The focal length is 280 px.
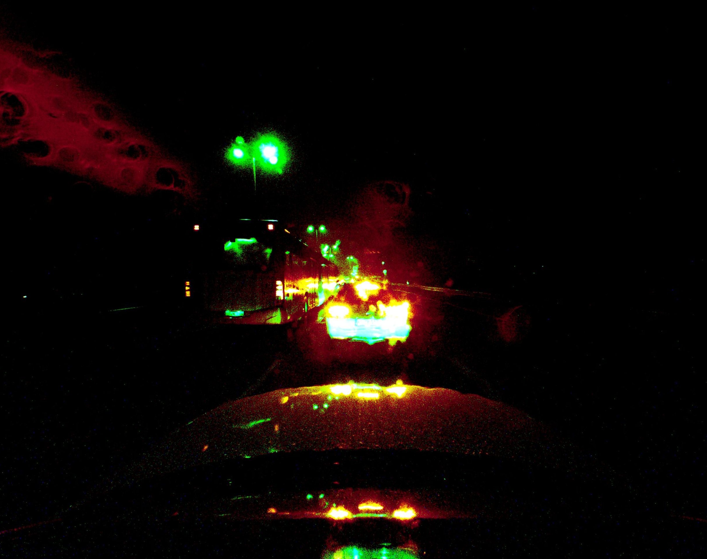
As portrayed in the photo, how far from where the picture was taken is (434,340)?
6.82 meters

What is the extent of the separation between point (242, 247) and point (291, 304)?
1.94 m

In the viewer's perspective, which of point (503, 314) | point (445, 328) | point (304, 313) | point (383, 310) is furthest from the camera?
point (503, 314)

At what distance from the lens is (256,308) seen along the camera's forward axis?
23.4 feet

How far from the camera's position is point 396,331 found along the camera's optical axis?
18.0 feet

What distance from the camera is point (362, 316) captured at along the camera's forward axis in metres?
5.58

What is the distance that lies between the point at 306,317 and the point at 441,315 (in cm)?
529

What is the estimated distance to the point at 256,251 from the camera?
716cm

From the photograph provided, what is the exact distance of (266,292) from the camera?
711 cm

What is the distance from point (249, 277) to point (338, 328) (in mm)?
2971

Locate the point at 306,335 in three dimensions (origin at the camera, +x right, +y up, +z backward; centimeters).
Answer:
(-126, -150, -763)

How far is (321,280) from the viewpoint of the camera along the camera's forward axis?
14651mm

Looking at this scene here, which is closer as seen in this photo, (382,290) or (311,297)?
(382,290)

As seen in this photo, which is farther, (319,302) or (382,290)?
(319,302)

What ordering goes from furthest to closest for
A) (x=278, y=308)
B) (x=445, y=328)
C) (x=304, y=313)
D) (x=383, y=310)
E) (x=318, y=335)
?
1. (x=304, y=313)
2. (x=445, y=328)
3. (x=318, y=335)
4. (x=278, y=308)
5. (x=383, y=310)

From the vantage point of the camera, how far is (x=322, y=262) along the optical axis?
15.3 meters

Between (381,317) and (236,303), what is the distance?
383 centimetres

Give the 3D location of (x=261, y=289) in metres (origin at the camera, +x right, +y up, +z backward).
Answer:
(-2.32, -0.26, -7.12)

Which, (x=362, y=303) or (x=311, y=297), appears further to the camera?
(x=311, y=297)

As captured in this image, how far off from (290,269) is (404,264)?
183 feet

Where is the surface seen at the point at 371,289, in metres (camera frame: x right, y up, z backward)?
(0.37, -0.20, -5.86)

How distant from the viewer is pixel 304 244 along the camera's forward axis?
9966 millimetres

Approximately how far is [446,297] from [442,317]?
30.8ft
